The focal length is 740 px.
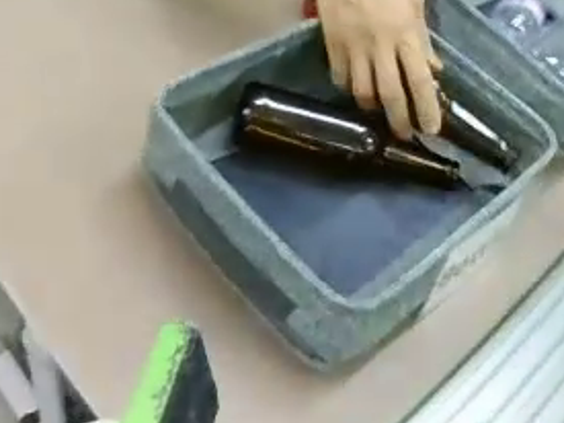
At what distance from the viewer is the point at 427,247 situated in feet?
1.934

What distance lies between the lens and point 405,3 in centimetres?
56.0

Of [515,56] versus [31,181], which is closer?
[31,181]

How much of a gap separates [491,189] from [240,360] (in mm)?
276

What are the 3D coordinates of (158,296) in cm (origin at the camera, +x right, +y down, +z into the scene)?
(-8.7, 6.2, 52.5)

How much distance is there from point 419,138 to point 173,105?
0.213 metres

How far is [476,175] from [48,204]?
362 millimetres

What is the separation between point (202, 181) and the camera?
495mm

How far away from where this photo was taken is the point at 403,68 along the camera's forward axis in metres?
0.574

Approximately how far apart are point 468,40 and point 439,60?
0.135 ft

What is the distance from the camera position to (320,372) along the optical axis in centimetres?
51.6

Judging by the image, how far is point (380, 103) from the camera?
0.591m

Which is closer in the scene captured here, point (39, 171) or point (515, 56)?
point (39, 171)

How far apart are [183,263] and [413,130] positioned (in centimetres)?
21.3

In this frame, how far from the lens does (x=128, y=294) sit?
0.519m

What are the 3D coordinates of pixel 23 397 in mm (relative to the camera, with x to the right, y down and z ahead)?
(-450, 334, 1233)

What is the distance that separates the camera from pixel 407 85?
582 mm

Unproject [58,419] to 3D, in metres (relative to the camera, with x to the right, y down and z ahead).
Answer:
(-0.352, 0.337, 1.122)

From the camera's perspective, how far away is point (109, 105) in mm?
615
